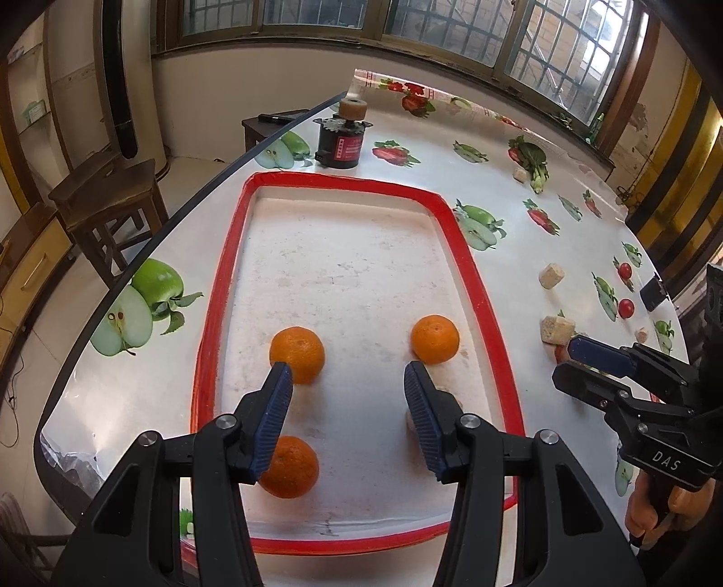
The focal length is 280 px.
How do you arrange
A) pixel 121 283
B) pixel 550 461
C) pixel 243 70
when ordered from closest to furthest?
1. pixel 550 461
2. pixel 121 283
3. pixel 243 70

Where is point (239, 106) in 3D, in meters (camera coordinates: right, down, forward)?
(-0.631, -1.112, 1.264)

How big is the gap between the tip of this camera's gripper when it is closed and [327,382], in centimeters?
5.5

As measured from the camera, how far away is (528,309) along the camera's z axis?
250 mm

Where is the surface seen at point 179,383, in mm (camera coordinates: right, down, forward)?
(-114, 59, 159)

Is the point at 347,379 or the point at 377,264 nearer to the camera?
the point at 347,379

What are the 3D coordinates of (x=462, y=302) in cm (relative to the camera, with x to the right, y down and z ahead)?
(10.4, 0.6, 23.7)

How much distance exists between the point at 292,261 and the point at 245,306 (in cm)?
5.7

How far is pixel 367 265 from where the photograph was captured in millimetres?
240

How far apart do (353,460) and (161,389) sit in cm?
13.6

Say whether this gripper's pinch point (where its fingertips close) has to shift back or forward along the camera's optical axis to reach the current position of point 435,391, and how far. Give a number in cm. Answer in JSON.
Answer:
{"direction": "back", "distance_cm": 3.6}

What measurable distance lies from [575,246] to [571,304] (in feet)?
0.54

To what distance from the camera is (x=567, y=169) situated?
48.8 centimetres

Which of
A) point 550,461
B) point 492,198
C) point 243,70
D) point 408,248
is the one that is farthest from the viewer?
point 243,70

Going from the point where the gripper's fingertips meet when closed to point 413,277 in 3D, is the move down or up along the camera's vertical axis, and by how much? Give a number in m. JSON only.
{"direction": "up", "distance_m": 0.051}

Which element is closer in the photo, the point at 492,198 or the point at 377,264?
the point at 377,264

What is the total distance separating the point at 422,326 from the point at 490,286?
123 mm

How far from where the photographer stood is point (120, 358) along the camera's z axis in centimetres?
15.0

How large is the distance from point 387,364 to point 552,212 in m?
0.46

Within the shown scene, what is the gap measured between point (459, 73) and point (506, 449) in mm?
1412

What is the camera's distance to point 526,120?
92.8 cm

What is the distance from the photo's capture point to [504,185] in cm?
41.0

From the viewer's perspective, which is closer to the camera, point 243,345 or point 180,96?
point 243,345

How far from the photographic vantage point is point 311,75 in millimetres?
1065

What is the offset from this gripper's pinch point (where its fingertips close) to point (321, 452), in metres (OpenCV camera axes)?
(-0.016, 0.061, 0.021)

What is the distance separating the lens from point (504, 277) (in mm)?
271

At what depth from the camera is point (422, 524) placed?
0.426 ft
